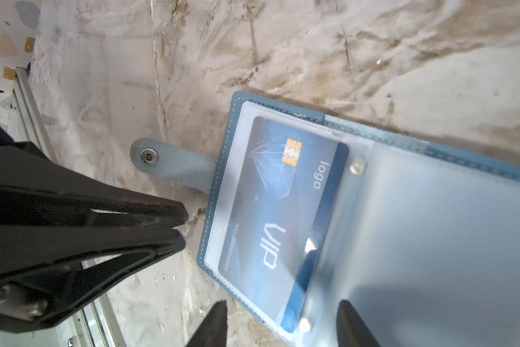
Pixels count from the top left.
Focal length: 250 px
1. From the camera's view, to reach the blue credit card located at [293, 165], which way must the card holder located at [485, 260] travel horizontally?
left
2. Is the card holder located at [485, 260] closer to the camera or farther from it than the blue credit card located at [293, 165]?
closer
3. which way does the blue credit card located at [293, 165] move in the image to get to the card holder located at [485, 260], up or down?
down
